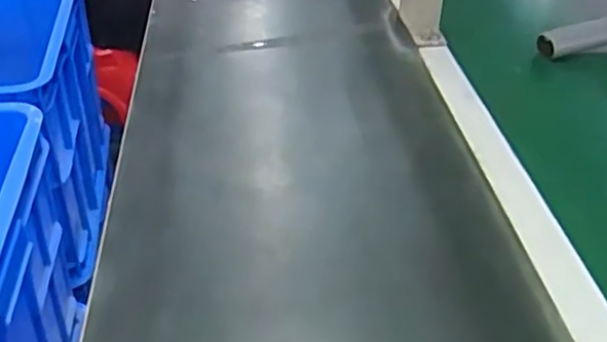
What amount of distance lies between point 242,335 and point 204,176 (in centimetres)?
18.1

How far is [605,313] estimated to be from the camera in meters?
0.43

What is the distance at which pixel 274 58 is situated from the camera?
75.0 cm

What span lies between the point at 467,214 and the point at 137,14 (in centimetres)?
98.3

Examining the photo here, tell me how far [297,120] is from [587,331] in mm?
332

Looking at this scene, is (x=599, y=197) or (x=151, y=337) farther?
(x=599, y=197)

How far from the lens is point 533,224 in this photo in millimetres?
485

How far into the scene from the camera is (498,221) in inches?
19.34

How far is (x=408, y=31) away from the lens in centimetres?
75.3

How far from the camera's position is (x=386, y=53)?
0.74 m

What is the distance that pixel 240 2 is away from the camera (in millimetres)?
887

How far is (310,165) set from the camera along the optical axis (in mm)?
586

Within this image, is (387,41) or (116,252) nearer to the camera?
(116,252)

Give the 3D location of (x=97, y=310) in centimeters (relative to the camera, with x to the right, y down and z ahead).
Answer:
(-13.9, 9.4, 44.0)

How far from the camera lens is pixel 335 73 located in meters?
0.72

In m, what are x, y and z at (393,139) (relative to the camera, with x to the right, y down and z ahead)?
(0.081, -0.028, 0.607)

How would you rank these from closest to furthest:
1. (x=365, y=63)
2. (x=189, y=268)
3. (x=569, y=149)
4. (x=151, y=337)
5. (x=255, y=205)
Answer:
(x=151, y=337) → (x=189, y=268) → (x=255, y=205) → (x=569, y=149) → (x=365, y=63)

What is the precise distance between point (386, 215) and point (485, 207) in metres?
0.07

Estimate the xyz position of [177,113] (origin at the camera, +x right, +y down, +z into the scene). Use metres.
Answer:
(-0.124, -0.056, 0.654)

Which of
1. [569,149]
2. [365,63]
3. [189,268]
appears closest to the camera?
[189,268]

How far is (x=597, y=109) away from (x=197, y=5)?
51.0 cm

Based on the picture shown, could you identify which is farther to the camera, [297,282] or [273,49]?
[273,49]

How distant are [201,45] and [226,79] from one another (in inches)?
3.89
